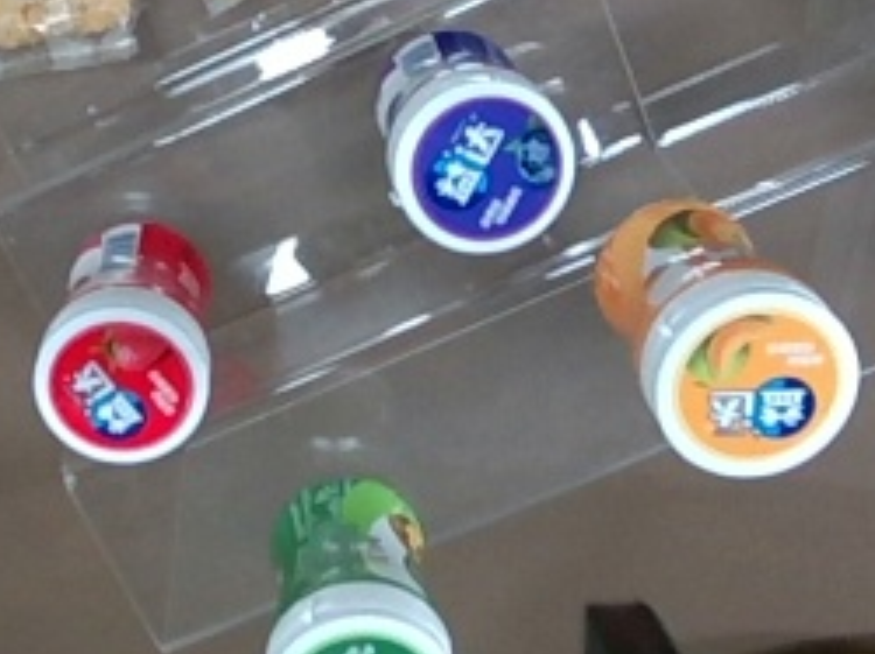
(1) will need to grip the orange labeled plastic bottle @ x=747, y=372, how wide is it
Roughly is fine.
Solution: About 5 centimetres, judging by the image.
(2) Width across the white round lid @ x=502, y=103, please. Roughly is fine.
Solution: It's about 6 centimetres across.
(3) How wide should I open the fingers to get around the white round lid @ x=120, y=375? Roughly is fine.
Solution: I'd put it at 5 centimetres.
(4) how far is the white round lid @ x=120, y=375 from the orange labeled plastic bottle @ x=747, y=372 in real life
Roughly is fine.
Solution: The distance is about 19 centimetres.
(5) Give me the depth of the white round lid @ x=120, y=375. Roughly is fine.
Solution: Around 42 centimetres.
